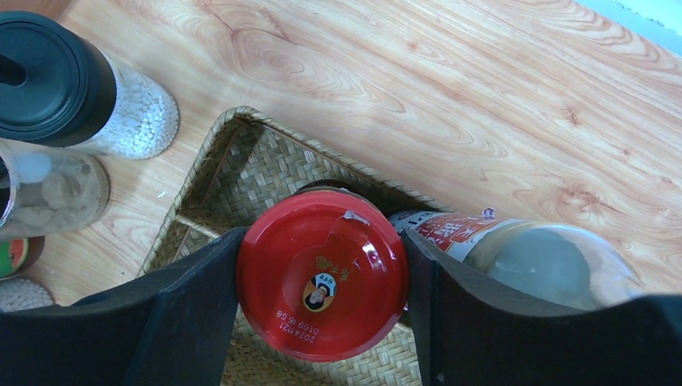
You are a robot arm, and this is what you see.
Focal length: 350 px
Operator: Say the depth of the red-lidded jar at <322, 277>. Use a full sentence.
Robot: The range from the camera to the red-lidded jar at <322, 277> is 0.119 metres.
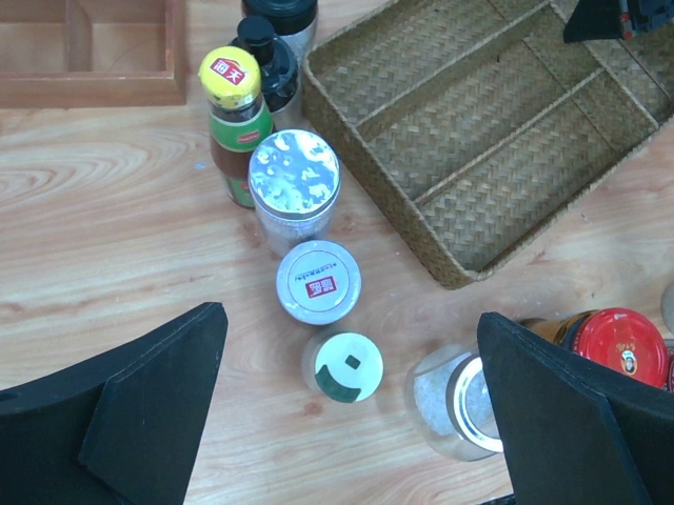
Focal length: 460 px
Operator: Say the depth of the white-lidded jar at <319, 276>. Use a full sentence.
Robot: The range from the camera to the white-lidded jar at <319, 276> is 0.327 metres.
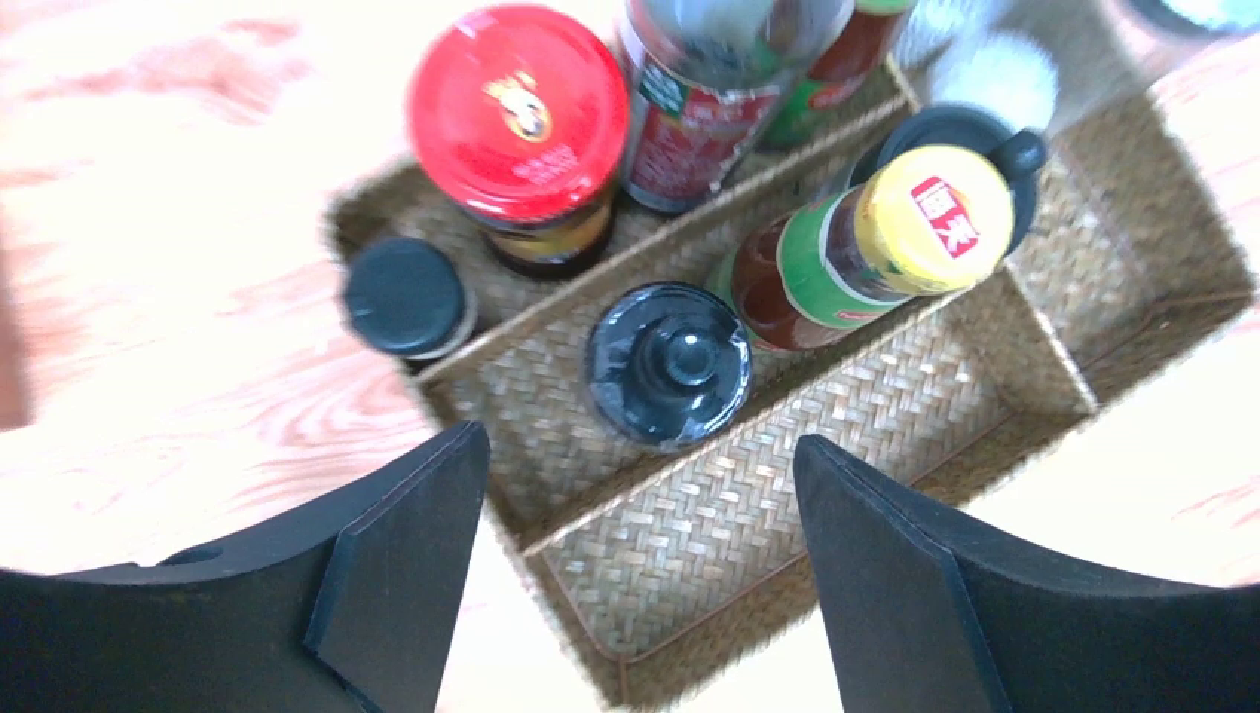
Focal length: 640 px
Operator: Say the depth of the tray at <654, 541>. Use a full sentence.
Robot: The range from the camera to the tray at <654, 541> is 0.324 metres.
